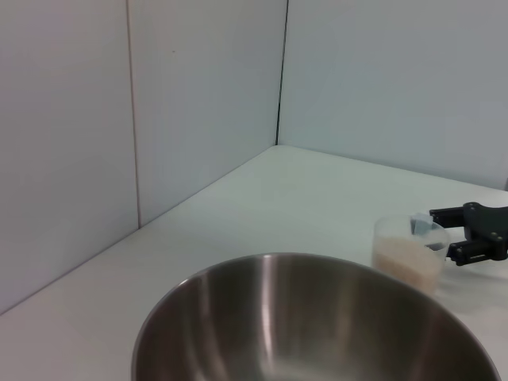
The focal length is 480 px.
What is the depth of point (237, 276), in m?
0.386
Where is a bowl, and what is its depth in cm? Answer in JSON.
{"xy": [317, 318], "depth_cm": 40.1}
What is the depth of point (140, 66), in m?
0.538
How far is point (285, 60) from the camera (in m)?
0.861
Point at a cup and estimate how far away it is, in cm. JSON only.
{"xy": [409, 254], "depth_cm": 46.7}
